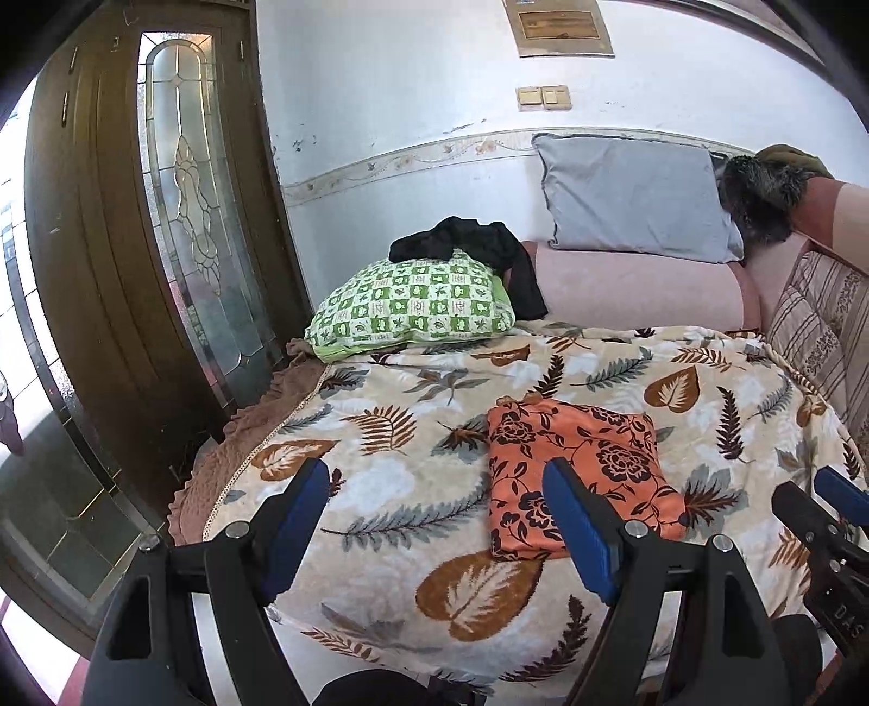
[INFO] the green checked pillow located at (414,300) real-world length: 51.5 centimetres
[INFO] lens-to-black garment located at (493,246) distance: 84.7 centimetres
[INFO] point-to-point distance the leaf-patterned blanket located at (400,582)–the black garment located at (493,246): 80.8 centimetres
